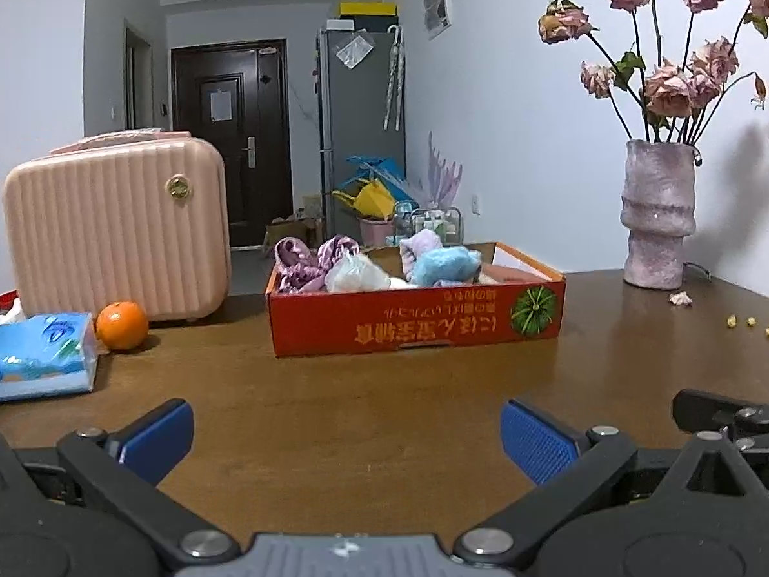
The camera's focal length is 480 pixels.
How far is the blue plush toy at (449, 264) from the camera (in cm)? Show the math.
Actual size ≈ 8.9 cm
Opposite edges: (411, 270), (480, 260)
Size in pixels = sqrt((480 - 411)^2 + (270 - 260)^2) = 70 px
Depth = focal length * actual size / size in pixels = 480 * 8.9 / 70 = 61.0 cm
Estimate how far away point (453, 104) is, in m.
2.219
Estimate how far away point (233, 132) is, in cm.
468.4
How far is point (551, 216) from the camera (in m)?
1.453
